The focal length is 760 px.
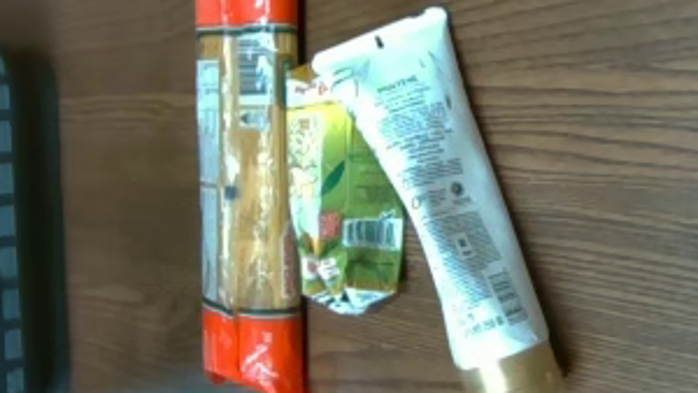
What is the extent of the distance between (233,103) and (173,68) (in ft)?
0.423

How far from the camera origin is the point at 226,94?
1.646 ft

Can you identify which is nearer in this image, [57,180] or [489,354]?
[489,354]

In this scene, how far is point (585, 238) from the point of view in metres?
0.357

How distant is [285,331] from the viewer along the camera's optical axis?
50.0 cm

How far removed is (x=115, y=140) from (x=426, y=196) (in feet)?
1.273

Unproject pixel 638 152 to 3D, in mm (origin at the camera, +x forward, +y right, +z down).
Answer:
(333, 134, -21)

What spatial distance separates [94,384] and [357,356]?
1.148ft

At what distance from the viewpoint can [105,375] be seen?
71.5cm

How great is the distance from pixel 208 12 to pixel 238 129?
0.079 meters

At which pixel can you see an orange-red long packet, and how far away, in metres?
[247,154], 0.496 metres

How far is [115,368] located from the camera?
70.4 centimetres

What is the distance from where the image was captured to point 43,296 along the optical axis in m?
0.740

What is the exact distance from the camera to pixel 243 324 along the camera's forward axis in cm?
50.6

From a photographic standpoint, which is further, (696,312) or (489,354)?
(489,354)

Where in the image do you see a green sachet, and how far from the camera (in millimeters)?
(340,203), 425 millimeters

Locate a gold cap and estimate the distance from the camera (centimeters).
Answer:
(513, 384), 34.3 centimeters

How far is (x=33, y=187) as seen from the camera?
73.3 centimetres

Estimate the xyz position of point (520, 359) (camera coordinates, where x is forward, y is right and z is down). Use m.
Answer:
(0.344, 0.080, 0.076)

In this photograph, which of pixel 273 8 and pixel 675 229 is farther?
pixel 273 8
